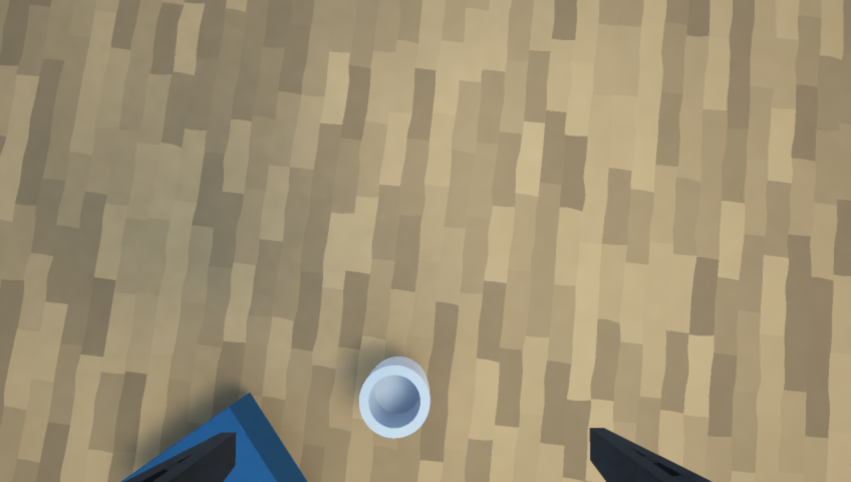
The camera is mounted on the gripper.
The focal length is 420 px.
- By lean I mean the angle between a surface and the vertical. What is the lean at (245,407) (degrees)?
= 0
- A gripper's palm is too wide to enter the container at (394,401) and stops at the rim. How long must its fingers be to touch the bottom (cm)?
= 2
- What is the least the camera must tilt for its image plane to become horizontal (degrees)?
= 4
